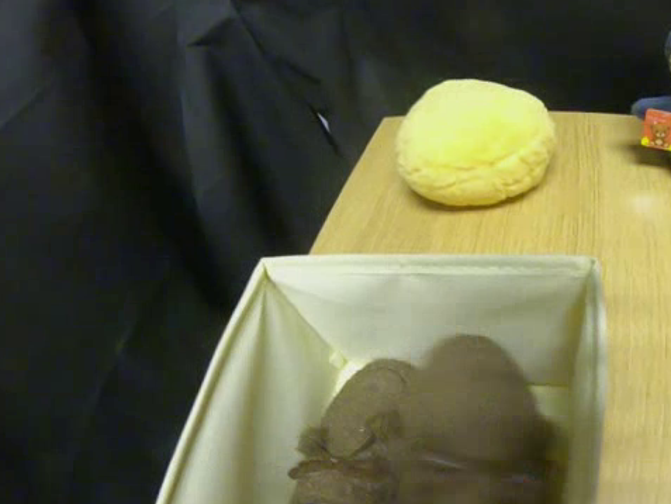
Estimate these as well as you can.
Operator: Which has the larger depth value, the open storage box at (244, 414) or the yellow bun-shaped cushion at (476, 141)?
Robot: yellow bun-shaped cushion
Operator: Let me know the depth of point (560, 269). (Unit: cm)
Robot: 20.1
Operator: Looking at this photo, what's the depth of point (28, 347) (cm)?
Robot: 53.4
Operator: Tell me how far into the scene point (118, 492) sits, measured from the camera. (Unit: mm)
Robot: 595
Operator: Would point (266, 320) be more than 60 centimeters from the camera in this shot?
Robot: No.
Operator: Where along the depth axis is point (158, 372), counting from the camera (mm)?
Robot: 762
